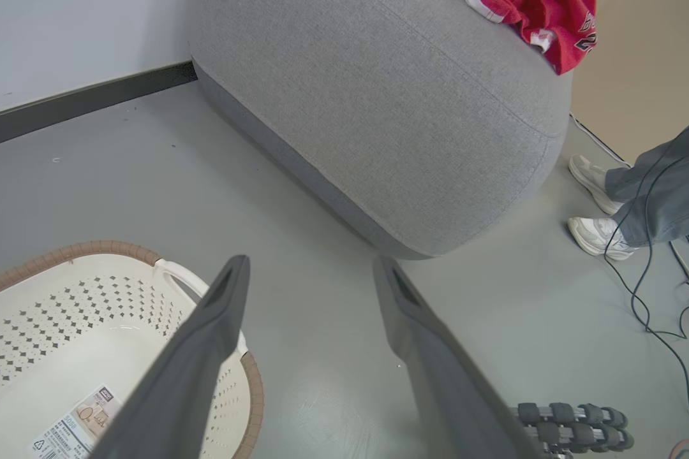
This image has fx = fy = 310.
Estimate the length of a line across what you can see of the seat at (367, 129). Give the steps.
Physical size ≈ 48.7 cm
Opposite edges: (240, 129), (566, 129)
Apparent size = 566 - 240 = 326 px
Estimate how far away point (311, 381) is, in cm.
41.5
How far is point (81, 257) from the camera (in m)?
0.25
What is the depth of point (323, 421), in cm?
39.4
